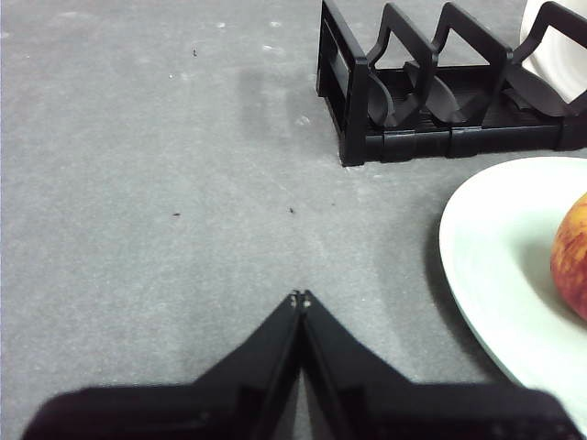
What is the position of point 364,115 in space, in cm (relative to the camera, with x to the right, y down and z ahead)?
(4.4, -7.1, 28.4)

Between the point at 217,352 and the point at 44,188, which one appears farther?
the point at 44,188

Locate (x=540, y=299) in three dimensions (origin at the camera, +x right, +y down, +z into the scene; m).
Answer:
(0.127, 0.042, 0.222)

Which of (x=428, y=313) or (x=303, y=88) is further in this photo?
(x=303, y=88)

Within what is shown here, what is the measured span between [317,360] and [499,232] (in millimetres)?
204

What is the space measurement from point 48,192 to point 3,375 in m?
0.129

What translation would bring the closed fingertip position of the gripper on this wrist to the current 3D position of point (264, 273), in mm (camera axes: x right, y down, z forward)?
(-20, 3, 101)

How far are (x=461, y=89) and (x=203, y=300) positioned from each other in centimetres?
30.5

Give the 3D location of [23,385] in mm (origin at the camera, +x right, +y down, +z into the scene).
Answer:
(-123, 74, 185)

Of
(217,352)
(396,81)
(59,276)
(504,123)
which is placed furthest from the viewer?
(396,81)

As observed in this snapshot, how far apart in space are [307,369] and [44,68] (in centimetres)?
42.4

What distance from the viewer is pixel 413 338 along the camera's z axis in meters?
0.208

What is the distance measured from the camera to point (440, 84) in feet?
1.117

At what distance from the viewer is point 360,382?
0.257ft

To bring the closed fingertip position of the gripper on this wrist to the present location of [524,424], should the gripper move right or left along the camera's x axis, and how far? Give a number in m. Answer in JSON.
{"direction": "right", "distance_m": 0.028}

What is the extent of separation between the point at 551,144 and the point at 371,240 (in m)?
0.182

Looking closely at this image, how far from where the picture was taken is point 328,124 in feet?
1.139

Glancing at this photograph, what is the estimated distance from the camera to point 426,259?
0.804ft

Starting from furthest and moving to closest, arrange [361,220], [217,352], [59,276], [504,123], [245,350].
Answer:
[504,123]
[361,220]
[59,276]
[217,352]
[245,350]

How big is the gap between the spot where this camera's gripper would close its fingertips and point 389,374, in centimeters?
5.3

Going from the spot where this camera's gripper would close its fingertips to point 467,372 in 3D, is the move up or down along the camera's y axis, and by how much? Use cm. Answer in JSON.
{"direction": "down", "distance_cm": 4.4}

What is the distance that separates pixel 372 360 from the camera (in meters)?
0.087

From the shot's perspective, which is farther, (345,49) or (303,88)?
(303,88)

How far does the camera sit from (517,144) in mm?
322

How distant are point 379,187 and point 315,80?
16.4 cm

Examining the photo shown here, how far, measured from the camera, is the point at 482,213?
0.258 meters

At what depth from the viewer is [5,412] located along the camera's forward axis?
0.177 metres
